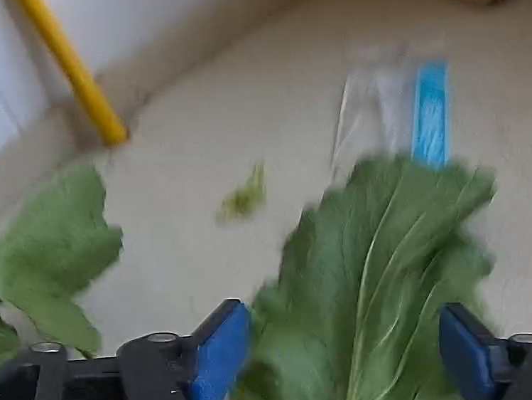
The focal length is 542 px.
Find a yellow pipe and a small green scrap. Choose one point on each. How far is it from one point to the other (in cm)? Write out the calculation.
Yellow pipe: at (92, 109), depth ≈ 38.0 cm
Small green scrap: at (244, 198), depth ≈ 31.8 cm
Gap in the image plane ≈ 15.1 cm
Depth gap = 38.0 - 31.8 = 6.2 cm
Straight-line distance = √(gap in the image plane² + depth gap²) = √(15.1² + 6.2²) = 16.3 cm
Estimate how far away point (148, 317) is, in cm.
27.2
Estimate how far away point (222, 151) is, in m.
0.36
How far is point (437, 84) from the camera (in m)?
0.34
